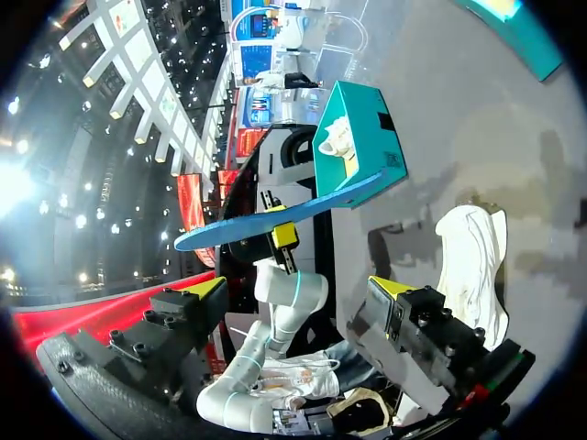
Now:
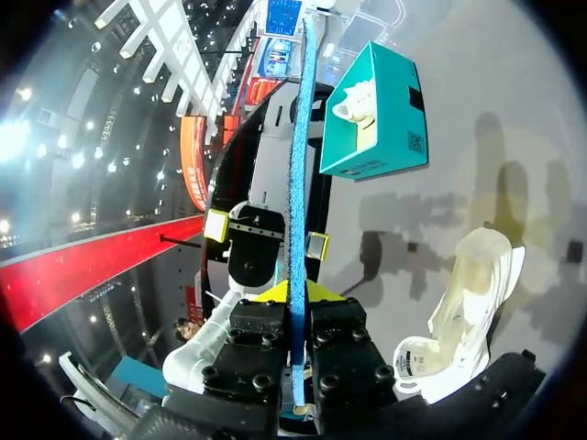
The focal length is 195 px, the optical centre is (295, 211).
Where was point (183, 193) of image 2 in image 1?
[189, 252]
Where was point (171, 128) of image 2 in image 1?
[168, 188]
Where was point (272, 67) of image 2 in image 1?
[256, 116]
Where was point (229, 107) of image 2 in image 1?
[221, 162]
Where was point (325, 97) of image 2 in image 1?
[310, 138]
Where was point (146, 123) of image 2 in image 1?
[143, 184]
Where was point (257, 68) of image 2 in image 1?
[241, 119]
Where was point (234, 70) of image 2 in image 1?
[220, 124]
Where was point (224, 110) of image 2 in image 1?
[216, 165]
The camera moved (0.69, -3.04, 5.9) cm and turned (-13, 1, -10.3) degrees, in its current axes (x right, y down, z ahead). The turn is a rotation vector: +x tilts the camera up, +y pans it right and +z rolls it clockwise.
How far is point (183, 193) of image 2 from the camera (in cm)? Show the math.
Match in image 1: (189, 252)
Lens distortion: too large to triangulate
Depth by eye ≈ 630.3 cm
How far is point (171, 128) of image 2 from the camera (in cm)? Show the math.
Match in image 1: (168, 188)
Lens distortion: too large to triangulate
Depth by eye ≈ 536.7 cm
